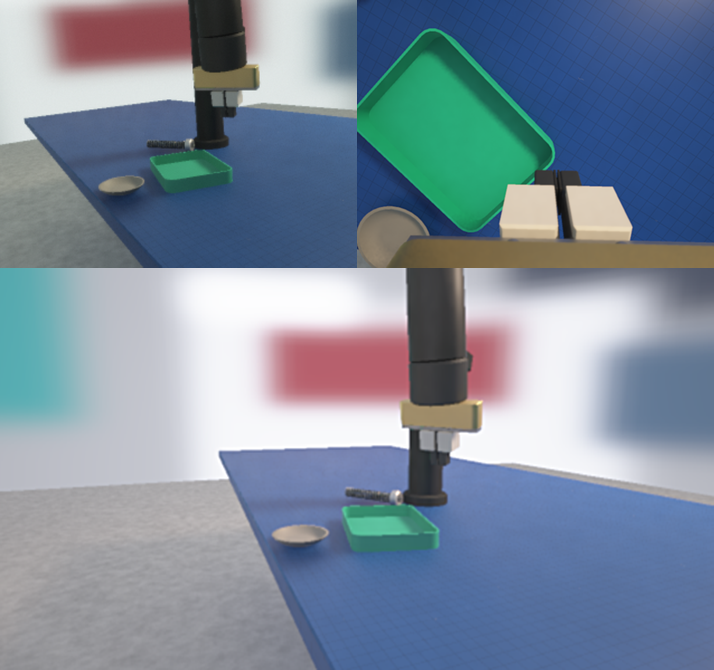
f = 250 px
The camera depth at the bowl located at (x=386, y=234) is 261 mm.
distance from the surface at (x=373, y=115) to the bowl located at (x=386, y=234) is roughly 125 mm
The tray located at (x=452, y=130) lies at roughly 241 mm from the camera.
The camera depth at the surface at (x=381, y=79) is 216 mm.
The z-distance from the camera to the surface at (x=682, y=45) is 223 mm.
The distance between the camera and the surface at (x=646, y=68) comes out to 227 mm.
